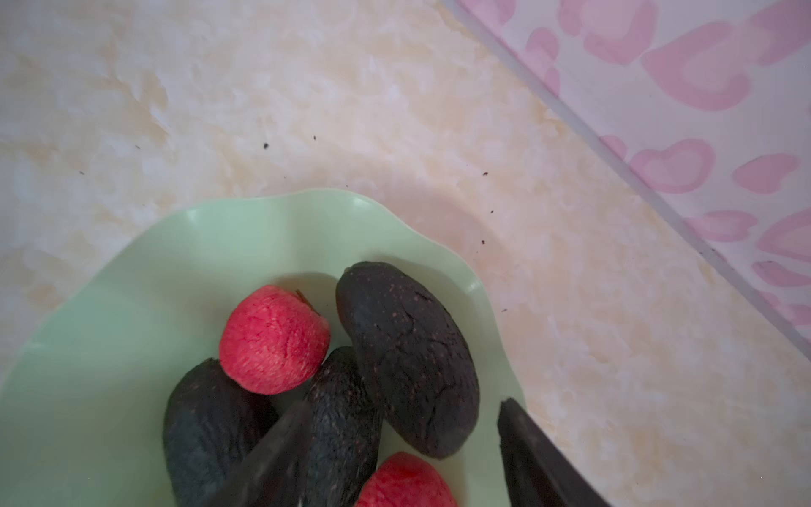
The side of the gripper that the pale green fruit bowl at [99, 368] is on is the left.
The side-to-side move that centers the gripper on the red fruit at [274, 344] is 6.0 cm left.
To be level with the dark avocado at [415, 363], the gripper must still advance 2.9 cm.
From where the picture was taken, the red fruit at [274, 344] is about 13.7 cm away.
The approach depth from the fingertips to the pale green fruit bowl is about 3.2 cm.
